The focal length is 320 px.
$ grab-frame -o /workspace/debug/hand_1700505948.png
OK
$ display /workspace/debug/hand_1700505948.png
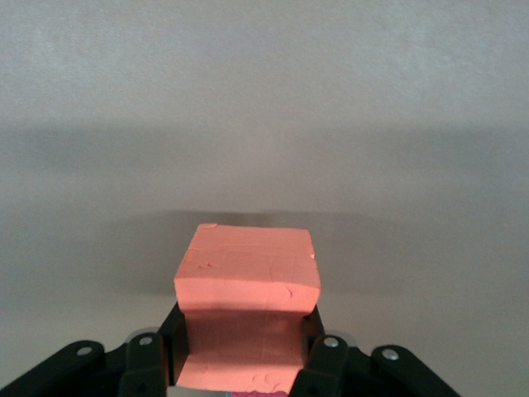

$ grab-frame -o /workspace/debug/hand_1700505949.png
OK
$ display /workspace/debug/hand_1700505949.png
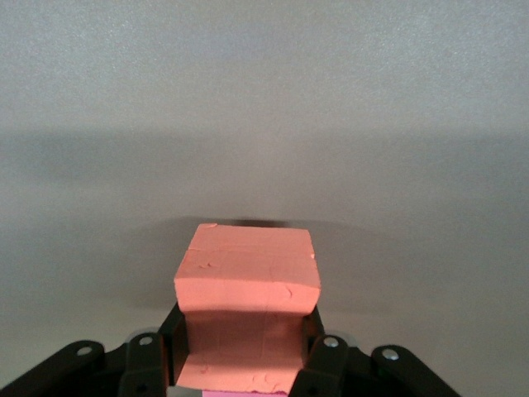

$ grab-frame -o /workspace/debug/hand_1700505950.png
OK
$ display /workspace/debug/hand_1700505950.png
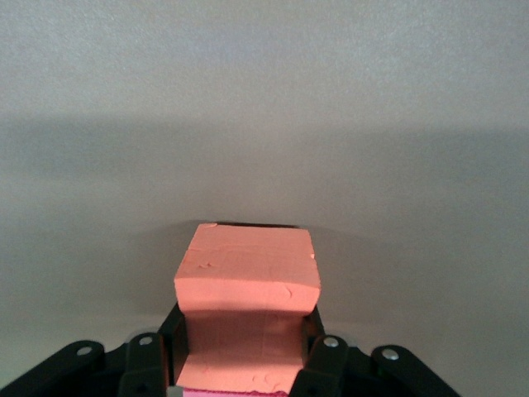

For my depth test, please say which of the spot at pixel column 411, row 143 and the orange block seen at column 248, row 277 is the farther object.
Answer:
spot at pixel column 411, row 143
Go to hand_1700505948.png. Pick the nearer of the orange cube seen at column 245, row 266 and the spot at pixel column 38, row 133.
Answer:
orange cube seen at column 245, row 266
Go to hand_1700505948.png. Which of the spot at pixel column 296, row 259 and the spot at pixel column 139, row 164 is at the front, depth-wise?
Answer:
spot at pixel column 296, row 259
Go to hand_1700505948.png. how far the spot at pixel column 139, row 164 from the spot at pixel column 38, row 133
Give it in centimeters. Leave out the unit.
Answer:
7.1
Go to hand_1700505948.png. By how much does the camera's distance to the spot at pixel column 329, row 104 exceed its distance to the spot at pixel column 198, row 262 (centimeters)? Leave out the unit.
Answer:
7.3
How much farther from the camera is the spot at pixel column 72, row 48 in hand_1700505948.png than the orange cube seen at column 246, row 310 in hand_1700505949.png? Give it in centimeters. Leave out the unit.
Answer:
6.8
